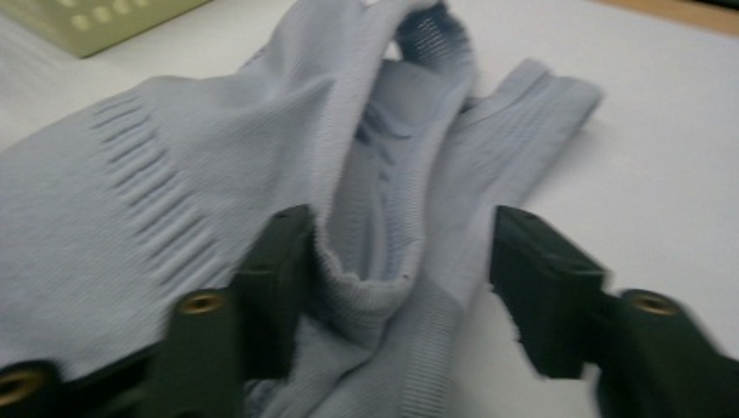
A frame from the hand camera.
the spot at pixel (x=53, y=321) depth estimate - 10.9 cm.
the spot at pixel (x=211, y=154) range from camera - 14.5 cm.
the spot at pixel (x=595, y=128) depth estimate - 20.5 cm.
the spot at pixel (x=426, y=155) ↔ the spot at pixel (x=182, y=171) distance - 10.3 cm.
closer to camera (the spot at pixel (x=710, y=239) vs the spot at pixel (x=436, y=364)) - The spot at pixel (x=436, y=364).
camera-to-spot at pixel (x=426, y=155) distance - 17.7 cm.
